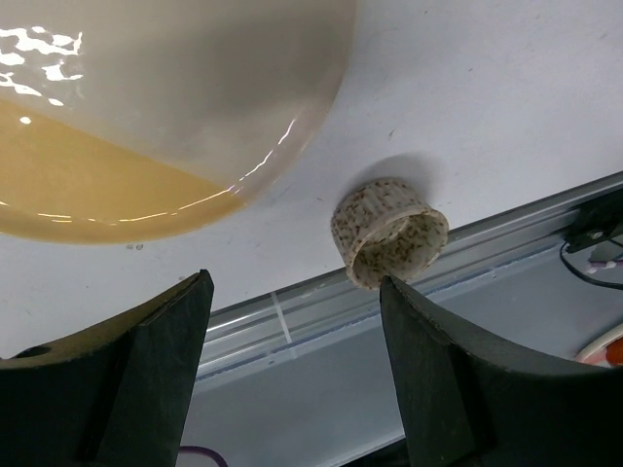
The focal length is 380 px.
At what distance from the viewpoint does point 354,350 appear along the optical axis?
0.403 m

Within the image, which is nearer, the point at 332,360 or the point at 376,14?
the point at 376,14

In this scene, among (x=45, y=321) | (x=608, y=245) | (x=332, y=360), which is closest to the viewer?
(x=45, y=321)

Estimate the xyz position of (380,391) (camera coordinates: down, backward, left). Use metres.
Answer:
(0.212, -0.518, -0.095)

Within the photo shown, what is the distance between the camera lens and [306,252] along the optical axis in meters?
0.276

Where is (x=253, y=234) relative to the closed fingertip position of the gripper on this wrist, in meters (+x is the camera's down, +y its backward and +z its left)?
(-0.018, -0.097, 0.031)

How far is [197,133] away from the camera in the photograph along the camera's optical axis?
0.181 metres

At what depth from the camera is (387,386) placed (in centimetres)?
51.5

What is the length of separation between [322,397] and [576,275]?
33.2cm

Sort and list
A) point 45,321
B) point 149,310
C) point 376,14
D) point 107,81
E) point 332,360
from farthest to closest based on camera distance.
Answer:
1. point 332,360
2. point 45,321
3. point 376,14
4. point 107,81
5. point 149,310

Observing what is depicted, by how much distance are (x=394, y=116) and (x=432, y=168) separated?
5.8 centimetres

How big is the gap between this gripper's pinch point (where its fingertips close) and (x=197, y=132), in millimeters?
88

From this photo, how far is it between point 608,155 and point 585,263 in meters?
0.177

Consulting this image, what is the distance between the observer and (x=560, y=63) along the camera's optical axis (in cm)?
23.5

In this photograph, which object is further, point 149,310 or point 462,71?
point 462,71

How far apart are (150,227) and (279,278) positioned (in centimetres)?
11.1

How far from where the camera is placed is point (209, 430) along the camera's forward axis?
419mm

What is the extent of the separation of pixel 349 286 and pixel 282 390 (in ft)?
0.548

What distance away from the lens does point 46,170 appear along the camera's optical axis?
167mm

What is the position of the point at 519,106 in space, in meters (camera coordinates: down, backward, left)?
(-0.085, -0.249, -0.138)

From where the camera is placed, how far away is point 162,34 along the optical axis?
148mm

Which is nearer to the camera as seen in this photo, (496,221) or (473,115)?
(473,115)

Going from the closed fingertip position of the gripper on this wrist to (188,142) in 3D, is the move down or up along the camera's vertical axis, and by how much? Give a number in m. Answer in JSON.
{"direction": "up", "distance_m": 0.062}

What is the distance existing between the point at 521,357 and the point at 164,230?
18.1cm

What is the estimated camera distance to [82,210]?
0.607 feet

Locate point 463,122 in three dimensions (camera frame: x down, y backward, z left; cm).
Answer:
(-7.3, -24.1, -9.8)

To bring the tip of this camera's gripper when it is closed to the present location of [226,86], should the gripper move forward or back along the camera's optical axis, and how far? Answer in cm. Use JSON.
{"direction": "forward", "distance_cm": 2.1}
